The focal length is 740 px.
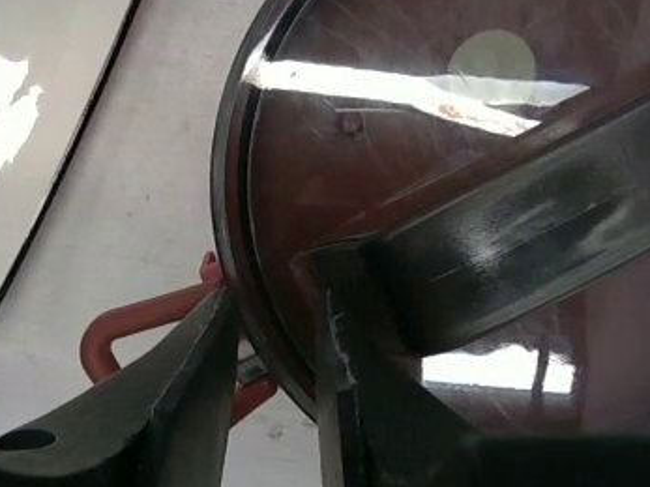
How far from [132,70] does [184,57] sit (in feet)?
0.07

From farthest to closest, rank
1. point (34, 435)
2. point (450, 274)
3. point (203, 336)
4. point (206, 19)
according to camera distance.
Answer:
point (206, 19) > point (450, 274) > point (203, 336) > point (34, 435)

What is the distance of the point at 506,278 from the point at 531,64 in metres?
0.05

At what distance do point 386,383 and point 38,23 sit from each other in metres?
0.26

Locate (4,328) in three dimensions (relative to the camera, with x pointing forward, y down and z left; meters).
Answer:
(0.313, 0.037, 0.138)

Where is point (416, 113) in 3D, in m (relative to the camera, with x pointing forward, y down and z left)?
(0.157, -0.028, -0.020)

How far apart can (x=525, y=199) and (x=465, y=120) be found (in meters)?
0.02

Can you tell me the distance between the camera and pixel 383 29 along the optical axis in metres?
0.16

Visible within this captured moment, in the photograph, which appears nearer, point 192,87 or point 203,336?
point 203,336

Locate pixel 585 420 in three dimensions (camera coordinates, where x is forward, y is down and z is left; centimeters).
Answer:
(16.4, 3.9, -5.8)

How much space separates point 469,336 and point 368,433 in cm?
6.7

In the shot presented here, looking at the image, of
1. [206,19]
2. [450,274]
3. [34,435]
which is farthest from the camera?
[206,19]

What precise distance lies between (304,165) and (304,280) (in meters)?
0.03

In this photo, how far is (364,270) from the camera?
0.476 feet

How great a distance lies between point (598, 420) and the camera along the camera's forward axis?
16.4cm

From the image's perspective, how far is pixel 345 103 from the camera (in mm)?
158

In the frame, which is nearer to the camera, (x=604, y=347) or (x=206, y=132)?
(x=604, y=347)

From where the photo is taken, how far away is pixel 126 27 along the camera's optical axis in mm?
285

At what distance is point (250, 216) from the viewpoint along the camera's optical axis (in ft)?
0.52

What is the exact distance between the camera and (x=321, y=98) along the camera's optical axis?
0.16 meters

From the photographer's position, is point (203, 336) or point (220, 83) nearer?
point (203, 336)

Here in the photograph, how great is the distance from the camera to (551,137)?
0.15 meters

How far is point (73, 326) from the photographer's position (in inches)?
12.32
